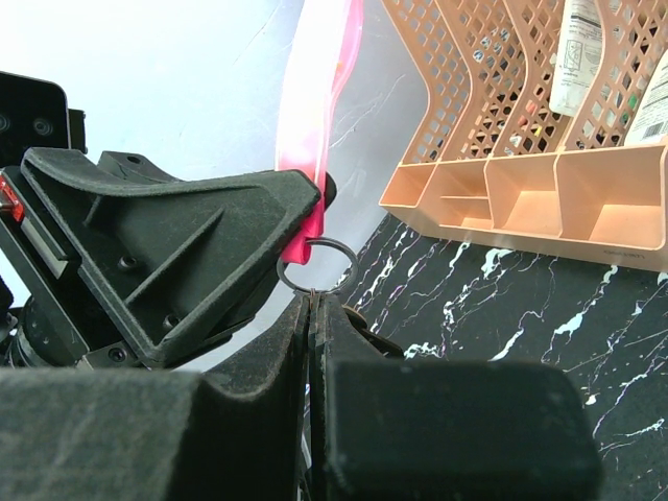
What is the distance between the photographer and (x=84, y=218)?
15.9 centimetres

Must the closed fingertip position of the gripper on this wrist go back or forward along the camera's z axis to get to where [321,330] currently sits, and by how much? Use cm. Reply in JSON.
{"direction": "back", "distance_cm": 4.6}

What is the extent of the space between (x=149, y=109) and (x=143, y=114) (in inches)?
0.45

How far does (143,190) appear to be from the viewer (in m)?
0.150

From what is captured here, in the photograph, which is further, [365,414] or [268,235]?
[268,235]

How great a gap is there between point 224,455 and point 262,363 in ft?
0.157

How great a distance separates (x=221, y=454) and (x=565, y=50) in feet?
1.691

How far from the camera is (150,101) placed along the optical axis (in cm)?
56.3

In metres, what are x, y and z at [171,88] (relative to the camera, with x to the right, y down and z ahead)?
(-0.226, -0.230, 0.565)

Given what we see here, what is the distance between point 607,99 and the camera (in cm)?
38.1

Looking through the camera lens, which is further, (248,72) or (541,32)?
(248,72)

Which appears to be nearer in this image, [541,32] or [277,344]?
[277,344]

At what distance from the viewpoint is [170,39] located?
1.777 feet

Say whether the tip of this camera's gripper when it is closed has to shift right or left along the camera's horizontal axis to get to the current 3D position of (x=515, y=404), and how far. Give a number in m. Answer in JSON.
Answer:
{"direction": "right", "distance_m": 0.022}

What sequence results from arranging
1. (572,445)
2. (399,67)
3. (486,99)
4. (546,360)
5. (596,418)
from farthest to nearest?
(399,67), (486,99), (546,360), (596,418), (572,445)

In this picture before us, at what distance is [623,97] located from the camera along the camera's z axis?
39.0cm

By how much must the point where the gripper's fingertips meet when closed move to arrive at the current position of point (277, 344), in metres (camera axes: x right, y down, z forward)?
(-0.005, 0.004, -0.056)

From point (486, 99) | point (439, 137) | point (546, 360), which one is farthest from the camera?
point (439, 137)

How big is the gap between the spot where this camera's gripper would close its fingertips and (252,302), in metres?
0.032

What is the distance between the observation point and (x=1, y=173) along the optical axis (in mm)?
157

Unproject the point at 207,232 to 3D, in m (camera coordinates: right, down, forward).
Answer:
(-0.045, -0.008, 0.143)

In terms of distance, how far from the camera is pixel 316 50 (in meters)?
0.132

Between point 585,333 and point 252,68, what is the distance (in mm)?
529

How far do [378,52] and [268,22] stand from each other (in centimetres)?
17.0

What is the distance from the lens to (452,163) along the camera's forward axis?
47.5 centimetres

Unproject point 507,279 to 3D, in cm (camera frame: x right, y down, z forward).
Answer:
(19.0, 2.7, 45.0)

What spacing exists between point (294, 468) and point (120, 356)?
0.341ft
